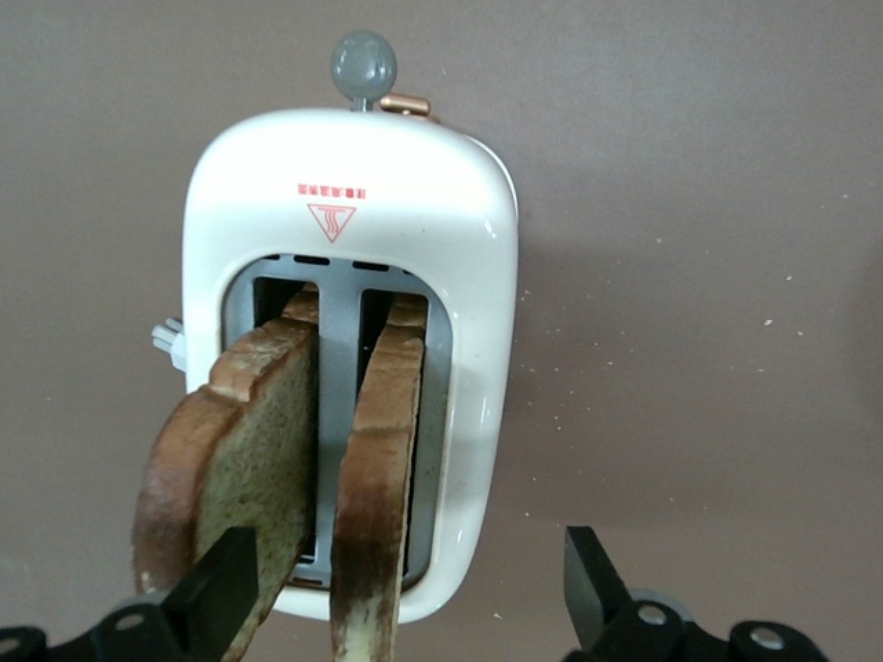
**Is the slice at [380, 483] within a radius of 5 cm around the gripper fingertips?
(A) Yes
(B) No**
(A)

